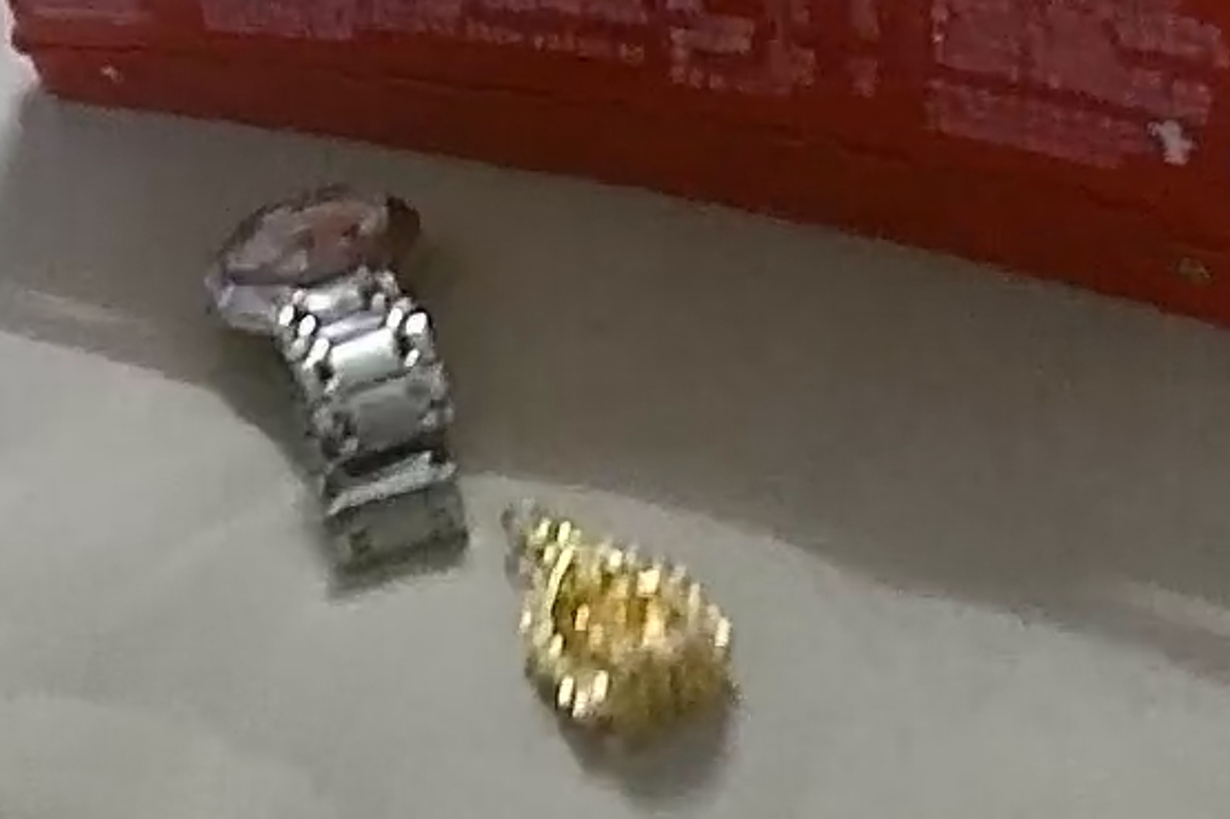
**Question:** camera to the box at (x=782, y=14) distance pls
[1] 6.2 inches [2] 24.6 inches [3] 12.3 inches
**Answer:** 1

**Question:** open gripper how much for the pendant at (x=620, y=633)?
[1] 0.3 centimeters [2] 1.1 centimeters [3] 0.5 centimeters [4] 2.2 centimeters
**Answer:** 4

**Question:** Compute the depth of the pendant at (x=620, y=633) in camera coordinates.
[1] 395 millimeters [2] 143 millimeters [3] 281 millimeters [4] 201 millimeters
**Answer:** 2

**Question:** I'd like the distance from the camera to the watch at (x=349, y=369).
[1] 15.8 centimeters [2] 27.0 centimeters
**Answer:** 1

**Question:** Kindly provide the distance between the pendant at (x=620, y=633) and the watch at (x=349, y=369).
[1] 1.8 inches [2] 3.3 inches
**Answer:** 1

